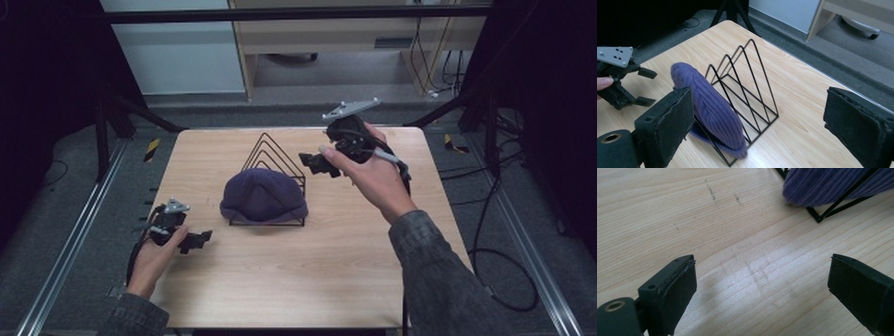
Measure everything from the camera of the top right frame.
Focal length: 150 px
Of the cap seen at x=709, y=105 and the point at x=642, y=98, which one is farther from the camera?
Looking at the point at x=642, y=98 and the cap seen at x=709, y=105, the one further back is the point at x=642, y=98.
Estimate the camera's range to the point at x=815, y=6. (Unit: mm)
The point at x=815, y=6 sits 1232 millimetres from the camera.
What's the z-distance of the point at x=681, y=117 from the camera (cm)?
The estimated depth of the point at x=681, y=117 from the camera is 7.7 centimetres.
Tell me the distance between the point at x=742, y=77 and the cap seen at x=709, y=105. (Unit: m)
The segment joining the point at x=742, y=77 and the cap seen at x=709, y=105 has a length of 0.245 metres.
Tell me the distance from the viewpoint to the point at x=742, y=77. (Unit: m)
Looking through the camera, the point at x=742, y=77 is about 0.448 metres away.
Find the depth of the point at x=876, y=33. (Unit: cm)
The z-distance from the camera to the point at x=876, y=33 is 142.7 centimetres.
